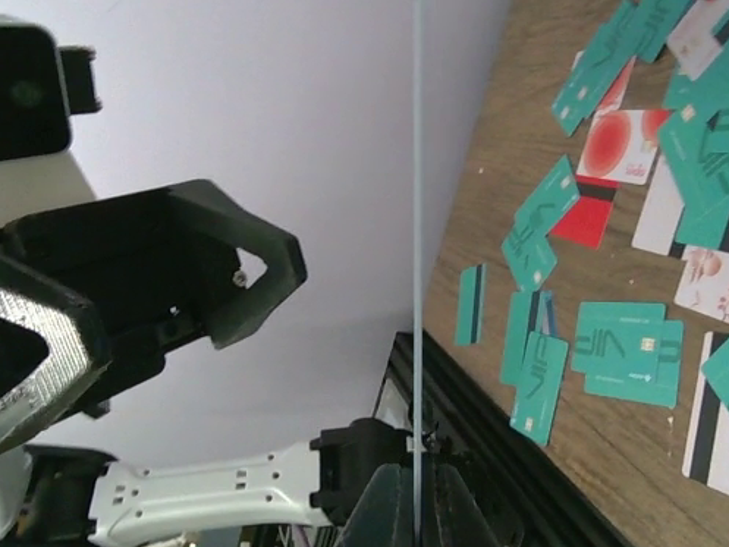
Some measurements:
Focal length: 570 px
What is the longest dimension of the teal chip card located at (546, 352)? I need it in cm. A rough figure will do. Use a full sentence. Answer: The estimated length of the teal chip card located at (546, 352) is 9 cm.
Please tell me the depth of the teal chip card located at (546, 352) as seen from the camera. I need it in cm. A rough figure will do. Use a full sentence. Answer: The depth of the teal chip card located at (546, 352) is 48 cm.
